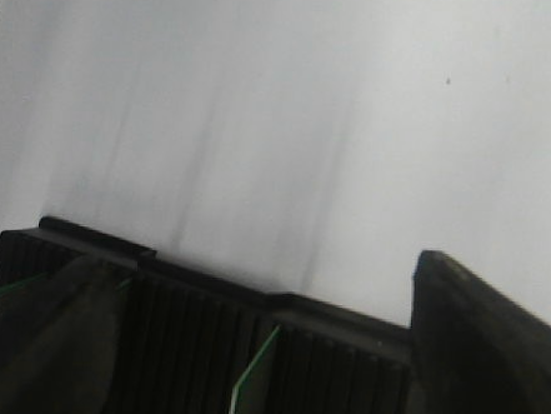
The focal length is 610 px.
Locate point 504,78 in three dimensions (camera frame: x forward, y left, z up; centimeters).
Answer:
(27.1, -10.0, 5.7)

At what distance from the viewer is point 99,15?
39.2 centimetres

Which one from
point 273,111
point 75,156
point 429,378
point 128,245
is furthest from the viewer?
point 75,156

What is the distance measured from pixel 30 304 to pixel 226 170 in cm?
24.0

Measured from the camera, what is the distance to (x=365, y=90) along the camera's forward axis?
0.300 meters

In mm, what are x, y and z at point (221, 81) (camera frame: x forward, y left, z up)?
(341, 30, 70)

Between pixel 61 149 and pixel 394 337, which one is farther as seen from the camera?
pixel 61 149

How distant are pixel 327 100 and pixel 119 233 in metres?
0.146

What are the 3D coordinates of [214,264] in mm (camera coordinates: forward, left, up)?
(327, 33, -30)

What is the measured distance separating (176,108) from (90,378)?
0.265 m

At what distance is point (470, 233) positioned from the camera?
0.270 m

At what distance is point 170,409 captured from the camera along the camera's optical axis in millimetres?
291

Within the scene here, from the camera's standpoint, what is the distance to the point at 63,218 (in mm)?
382

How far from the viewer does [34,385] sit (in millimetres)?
84

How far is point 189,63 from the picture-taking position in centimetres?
35.3

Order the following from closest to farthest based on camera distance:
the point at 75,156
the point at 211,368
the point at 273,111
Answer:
the point at 211,368 < the point at 273,111 < the point at 75,156

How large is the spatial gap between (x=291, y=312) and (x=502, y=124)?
125 mm

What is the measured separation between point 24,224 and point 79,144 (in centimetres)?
6.5

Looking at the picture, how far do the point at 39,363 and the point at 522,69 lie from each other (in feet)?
0.800

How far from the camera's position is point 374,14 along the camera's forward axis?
0.303m

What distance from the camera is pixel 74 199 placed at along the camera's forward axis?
1.246ft

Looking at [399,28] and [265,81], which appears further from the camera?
[265,81]
